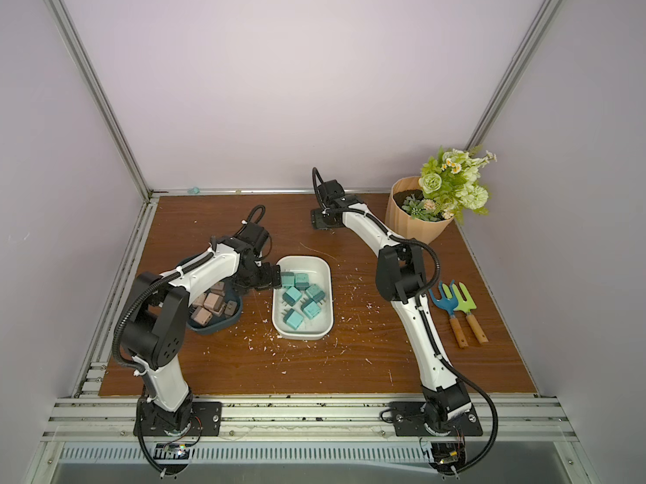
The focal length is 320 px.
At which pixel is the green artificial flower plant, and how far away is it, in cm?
(450, 187), 86.3 cm
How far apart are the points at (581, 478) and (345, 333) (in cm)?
55.8
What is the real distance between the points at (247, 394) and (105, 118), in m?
0.907
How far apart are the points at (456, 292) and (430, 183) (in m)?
0.350
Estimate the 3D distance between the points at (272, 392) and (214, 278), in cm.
38.6
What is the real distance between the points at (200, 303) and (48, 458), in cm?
46.0
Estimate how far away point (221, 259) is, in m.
0.616
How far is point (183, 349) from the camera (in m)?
0.854
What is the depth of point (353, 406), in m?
0.777
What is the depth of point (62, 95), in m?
0.925
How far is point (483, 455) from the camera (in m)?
0.682
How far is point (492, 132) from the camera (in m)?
1.018
